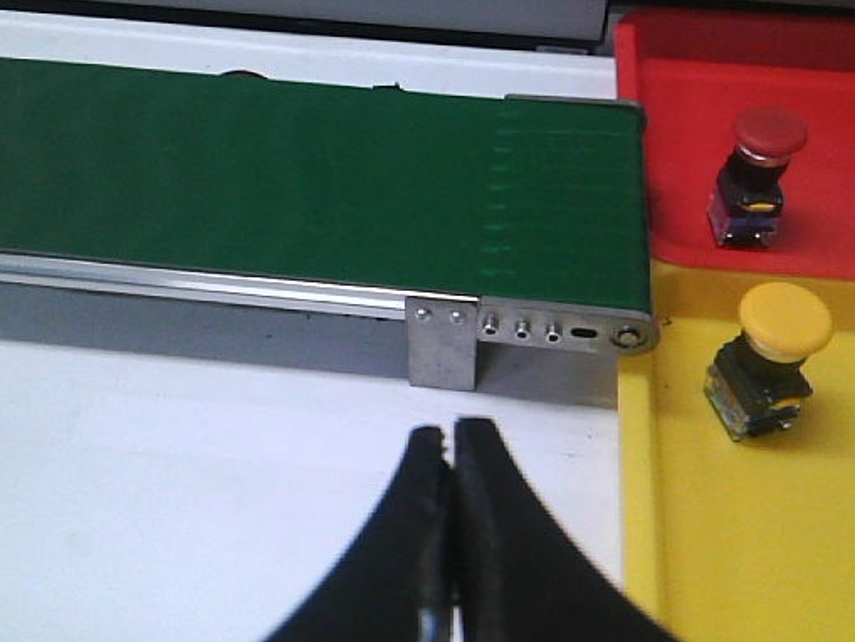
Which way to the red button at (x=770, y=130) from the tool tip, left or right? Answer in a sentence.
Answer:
Aligning the TCP with the red button at (x=770, y=130) requires a shift to the right.
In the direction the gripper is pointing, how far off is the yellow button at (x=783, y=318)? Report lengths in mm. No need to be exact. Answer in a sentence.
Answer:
Moving straight along its axis, the tool tip reaches the level of the yellow button at (x=783, y=318) after 222 mm.
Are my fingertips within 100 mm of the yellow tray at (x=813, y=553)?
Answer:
No
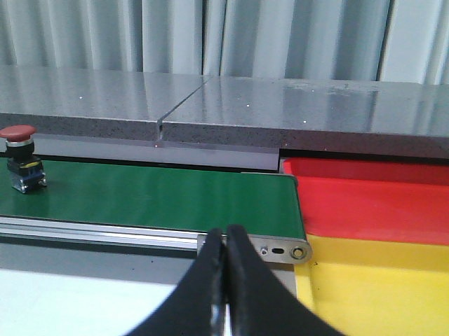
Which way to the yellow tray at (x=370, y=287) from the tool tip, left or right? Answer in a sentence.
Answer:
Aligning the TCP with the yellow tray requires a shift to the right.
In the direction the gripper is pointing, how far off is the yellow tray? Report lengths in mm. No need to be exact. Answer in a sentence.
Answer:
Moving straight along its axis, the tool tip reaches the level of the yellow tray after 204 mm.
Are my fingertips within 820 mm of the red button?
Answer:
Yes
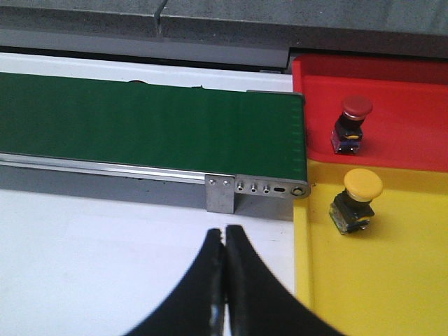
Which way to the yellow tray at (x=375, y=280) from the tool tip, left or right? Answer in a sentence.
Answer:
Aligning the TCP with the yellow tray requires a shift to the right.
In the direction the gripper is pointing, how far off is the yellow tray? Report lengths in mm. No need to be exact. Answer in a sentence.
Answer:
Moving straight along its axis, the tool tip reaches the level of the yellow tray after 196 mm.
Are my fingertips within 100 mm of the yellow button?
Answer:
No
